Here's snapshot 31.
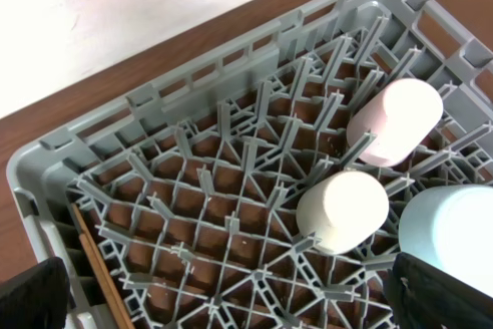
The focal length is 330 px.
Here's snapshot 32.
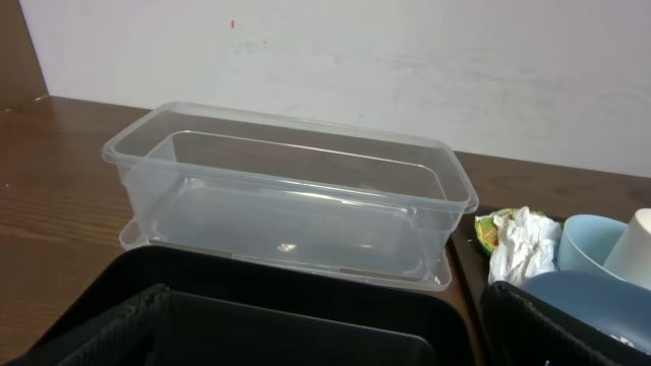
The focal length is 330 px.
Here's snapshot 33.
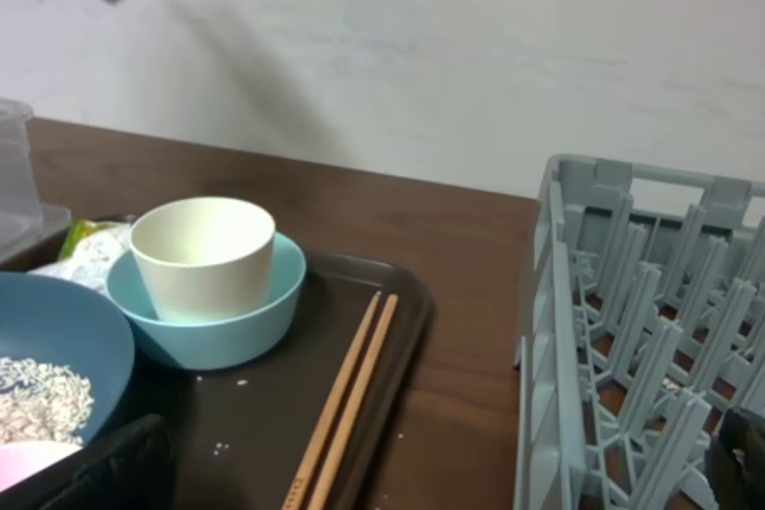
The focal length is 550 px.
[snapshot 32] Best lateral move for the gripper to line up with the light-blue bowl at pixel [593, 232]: right.
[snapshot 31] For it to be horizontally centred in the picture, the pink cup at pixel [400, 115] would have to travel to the left.
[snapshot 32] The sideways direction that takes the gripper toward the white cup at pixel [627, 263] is right.
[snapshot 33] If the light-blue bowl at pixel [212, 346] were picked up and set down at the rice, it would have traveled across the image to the left.
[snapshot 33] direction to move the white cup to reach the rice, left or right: left
